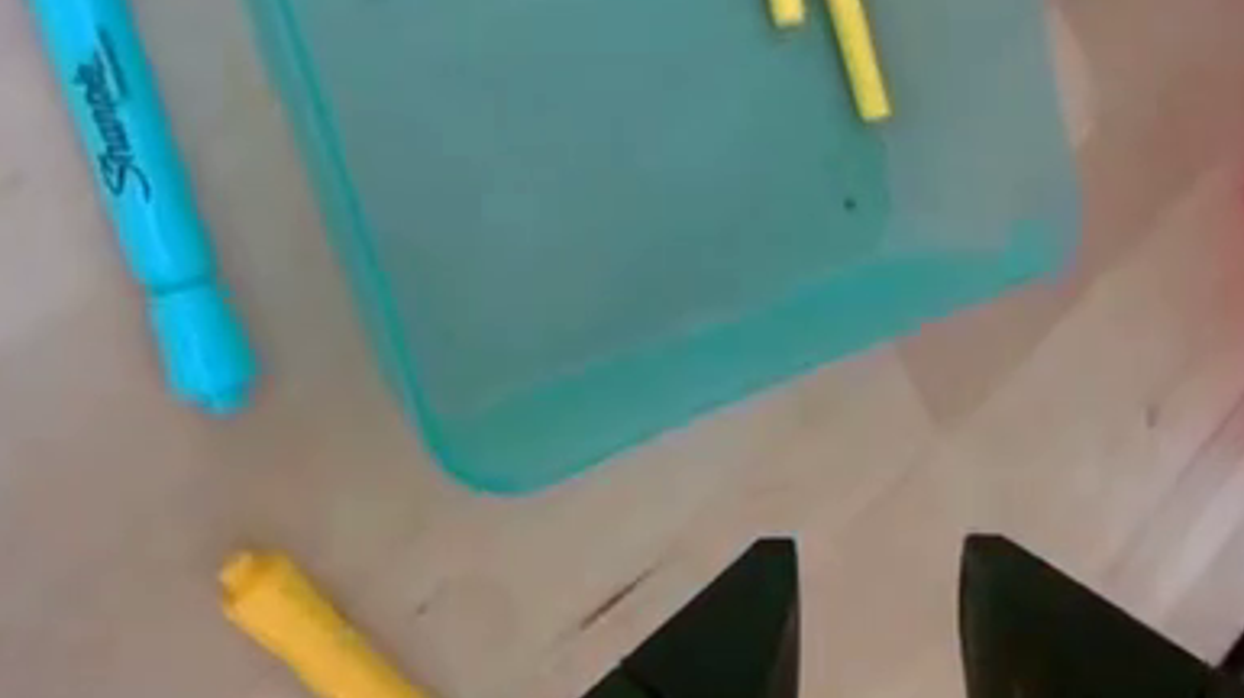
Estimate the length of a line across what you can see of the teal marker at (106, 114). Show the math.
Physical span ≈ 1.7 cm
Endpoints: (78, 125), (157, 96)
Apparent span = √((157 - 78)² + (125 - 96)²) = 84 px
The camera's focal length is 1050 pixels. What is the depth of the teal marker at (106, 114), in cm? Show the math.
Distance from the camera = focal length × physical span / apparent span = 1050 × 1.7 / 84 = 21.2 cm
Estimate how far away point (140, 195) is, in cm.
22.6
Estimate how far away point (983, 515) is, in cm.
38.6
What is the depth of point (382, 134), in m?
0.263
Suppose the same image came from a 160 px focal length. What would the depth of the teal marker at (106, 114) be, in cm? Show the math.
Distance from the camera = focal length × physical span / apparent span = 160 × 1.7 / 84 = 3.2 cm
